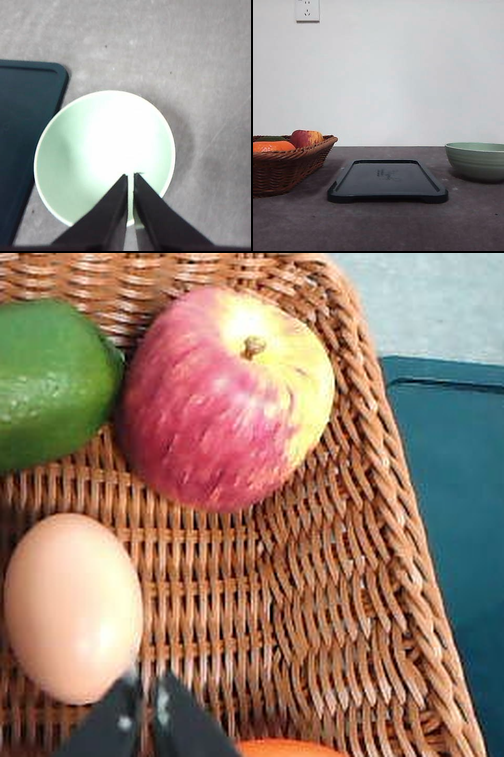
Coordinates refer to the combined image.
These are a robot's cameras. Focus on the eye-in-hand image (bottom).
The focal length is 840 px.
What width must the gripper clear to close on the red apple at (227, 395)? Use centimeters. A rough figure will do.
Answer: approximately 7 cm
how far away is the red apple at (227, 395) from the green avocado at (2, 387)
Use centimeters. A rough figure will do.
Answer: approximately 7 cm
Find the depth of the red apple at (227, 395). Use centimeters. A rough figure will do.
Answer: approximately 27 cm
